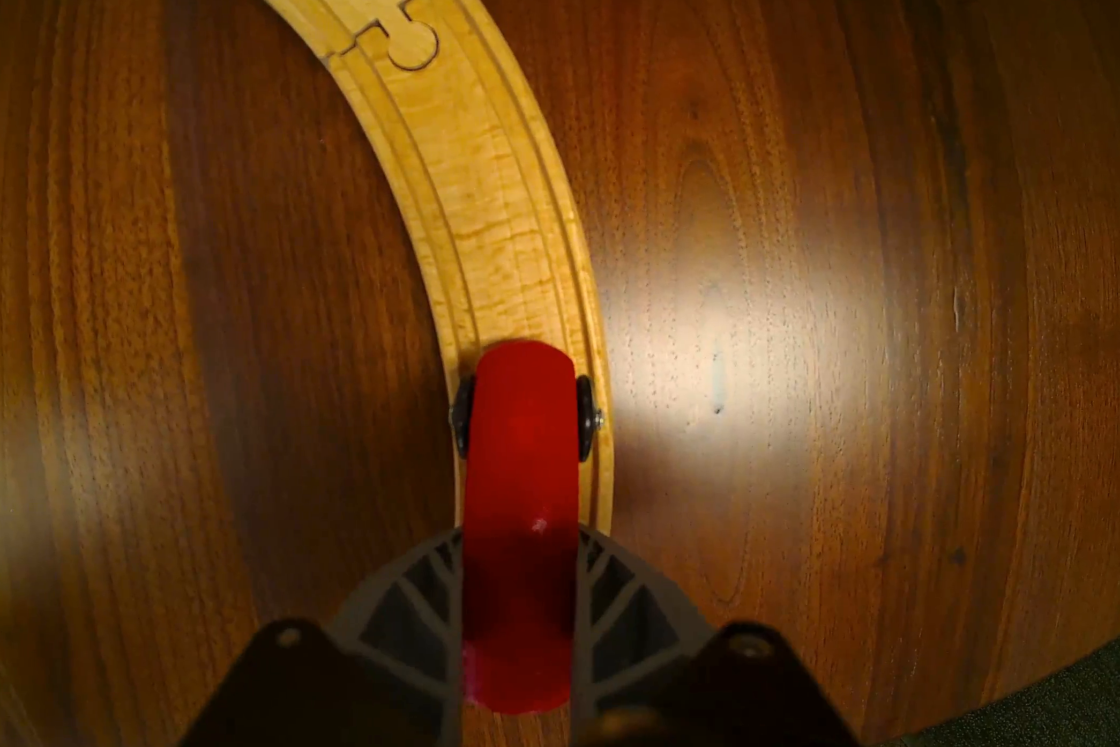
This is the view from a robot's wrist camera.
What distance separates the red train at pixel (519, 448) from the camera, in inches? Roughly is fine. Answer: about 4 inches
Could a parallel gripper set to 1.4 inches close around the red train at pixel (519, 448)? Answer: yep
